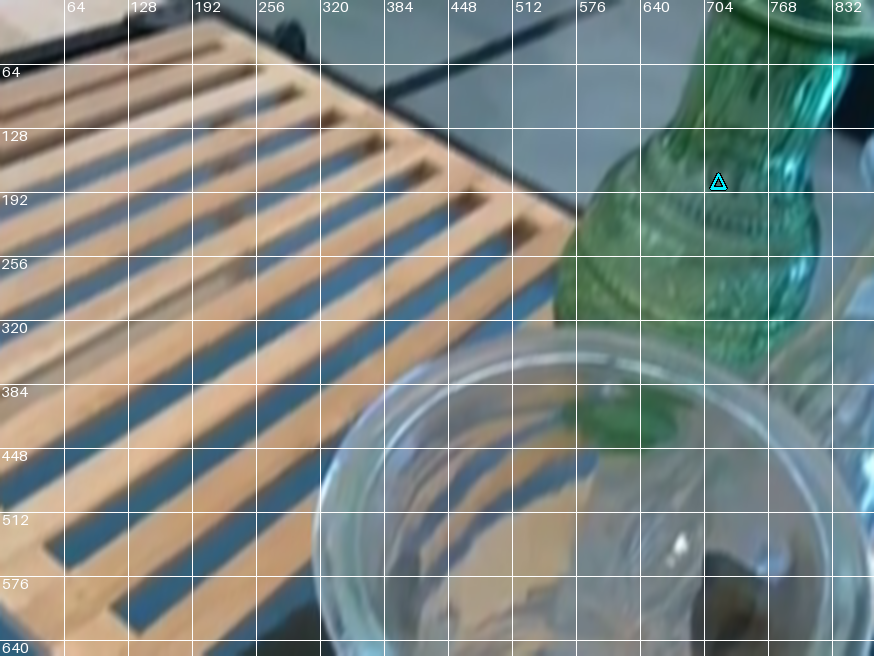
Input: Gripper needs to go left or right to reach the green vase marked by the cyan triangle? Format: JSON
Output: {"answer": "right"}
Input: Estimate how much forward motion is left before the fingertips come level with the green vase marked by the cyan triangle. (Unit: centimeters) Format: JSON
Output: {"answer_cm": 12.8}
